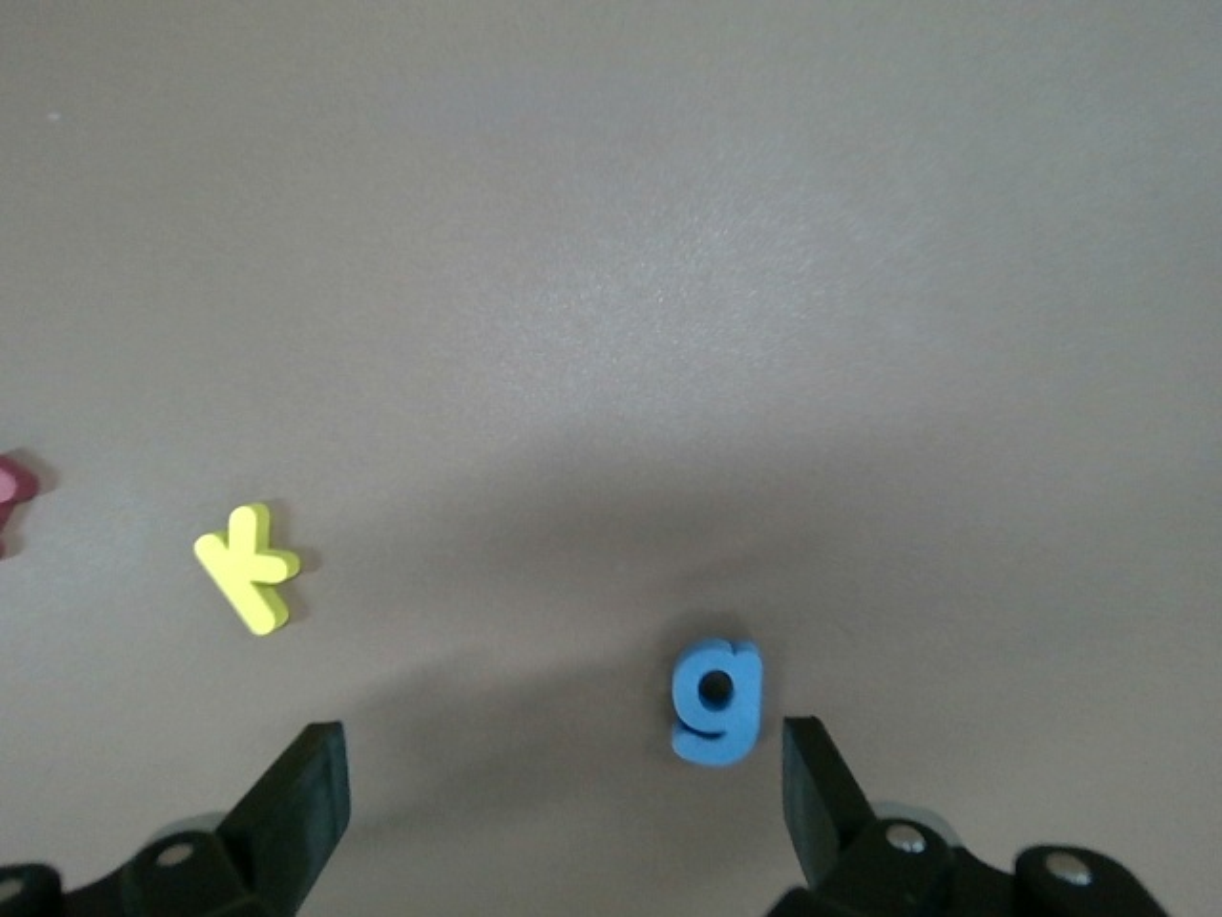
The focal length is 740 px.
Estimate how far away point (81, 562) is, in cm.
21.9
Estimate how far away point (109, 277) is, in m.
0.212
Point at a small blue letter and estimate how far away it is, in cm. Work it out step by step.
Location: (718, 673)
Opposite edges: (716, 640), (716, 765)
Size in the image = 765 - 640 = 125 px
Physical size ≈ 3.4 cm
Distance from the camera = focal length * physical size / size in the image = 740 * 3.4 / 125 = 20.1 cm
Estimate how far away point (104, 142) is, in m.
0.209
